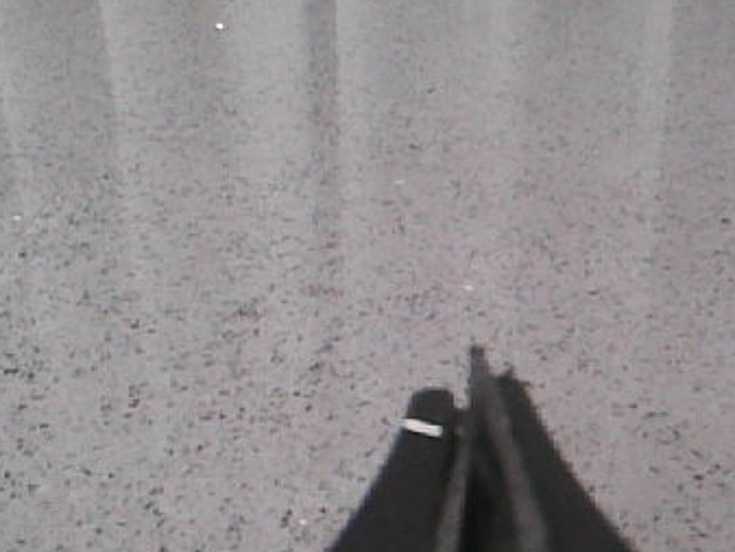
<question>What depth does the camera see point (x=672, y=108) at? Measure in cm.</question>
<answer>I'd say 46.3 centimeters.</answer>
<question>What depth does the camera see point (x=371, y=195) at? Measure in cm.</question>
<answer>I'd say 38.9 centimeters.</answer>
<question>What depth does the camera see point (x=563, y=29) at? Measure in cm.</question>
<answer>I'd say 56.6 centimeters.</answer>
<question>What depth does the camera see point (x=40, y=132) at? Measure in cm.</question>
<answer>I'd say 44.4 centimeters.</answer>
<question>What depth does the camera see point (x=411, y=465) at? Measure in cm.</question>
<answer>I'd say 9.6 centimeters.</answer>
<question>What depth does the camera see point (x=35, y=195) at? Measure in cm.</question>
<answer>I'd say 39.3 centimeters.</answer>
